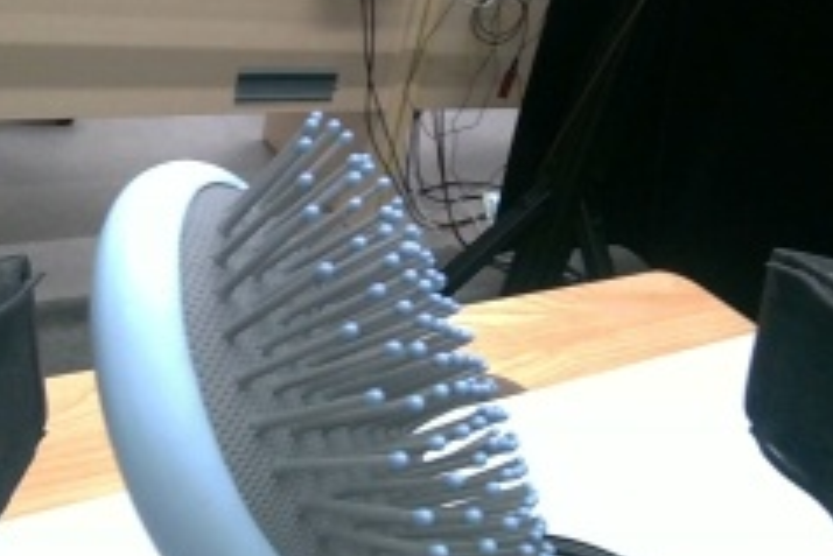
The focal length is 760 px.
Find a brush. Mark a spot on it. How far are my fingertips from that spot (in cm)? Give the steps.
Where the fingertips would meet: pixel (380, 287), depth ≈ 11.4 cm
Brush: pixel (323, 466), depth ≈ 8.6 cm
Forward = object depth − fingertip depth = 8.6 − 11.4 = -2.8 cm
Right of the fingertips ≈ -0.9 cm
Down from the fingertips ≈ 1.9 cm
Distance = √(forward² + right² + down²) = √((-2.8)² + (-0.9)² + 1.9²) = 3.5 cm
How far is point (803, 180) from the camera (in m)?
1.271
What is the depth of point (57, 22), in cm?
121.4
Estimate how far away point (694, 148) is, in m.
1.456
